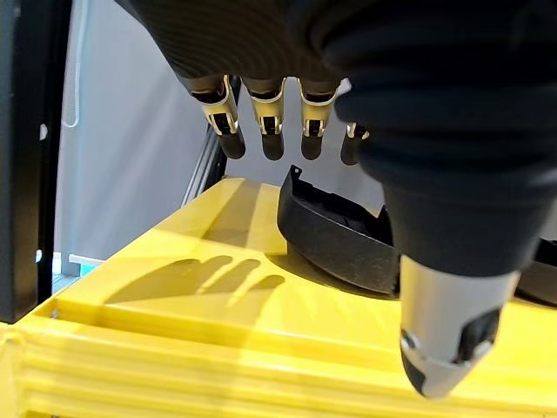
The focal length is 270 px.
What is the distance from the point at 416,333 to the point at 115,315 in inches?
5.57

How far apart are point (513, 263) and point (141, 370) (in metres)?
0.150

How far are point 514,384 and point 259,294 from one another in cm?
15.6

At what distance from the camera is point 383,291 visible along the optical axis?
19.6 centimetres

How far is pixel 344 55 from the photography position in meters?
0.055

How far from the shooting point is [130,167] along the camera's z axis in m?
0.873

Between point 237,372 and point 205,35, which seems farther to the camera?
point 237,372

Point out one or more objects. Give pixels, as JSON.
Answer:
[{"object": "shelf", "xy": [175, 297]}]

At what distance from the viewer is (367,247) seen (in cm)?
18.8

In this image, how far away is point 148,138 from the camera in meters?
0.845

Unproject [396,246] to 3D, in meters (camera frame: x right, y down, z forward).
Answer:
(0.028, 0.005, 0.069)

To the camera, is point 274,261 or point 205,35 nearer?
point 205,35

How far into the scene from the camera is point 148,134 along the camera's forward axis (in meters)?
0.842

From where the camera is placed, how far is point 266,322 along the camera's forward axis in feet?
0.505

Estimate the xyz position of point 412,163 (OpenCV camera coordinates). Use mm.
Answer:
(25, -12, 53)

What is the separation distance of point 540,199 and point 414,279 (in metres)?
0.029

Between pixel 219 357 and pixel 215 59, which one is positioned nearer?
pixel 215 59

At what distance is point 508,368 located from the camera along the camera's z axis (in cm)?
16.3
